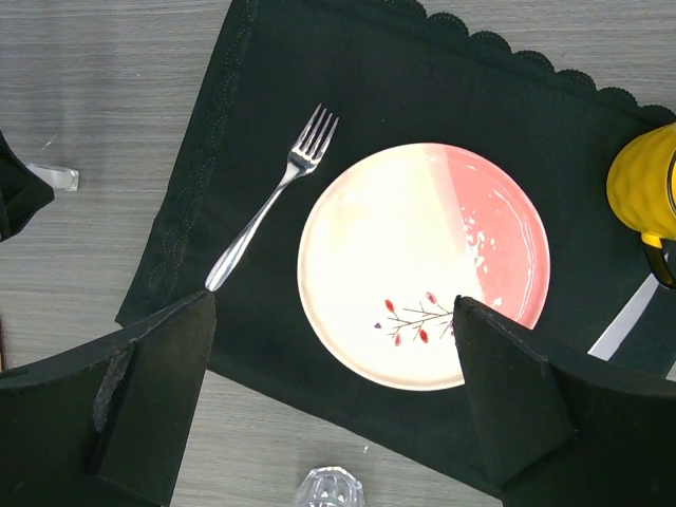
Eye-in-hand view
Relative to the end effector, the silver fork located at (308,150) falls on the left.
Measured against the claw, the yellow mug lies right.
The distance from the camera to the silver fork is 356mm.
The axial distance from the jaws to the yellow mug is 136mm.
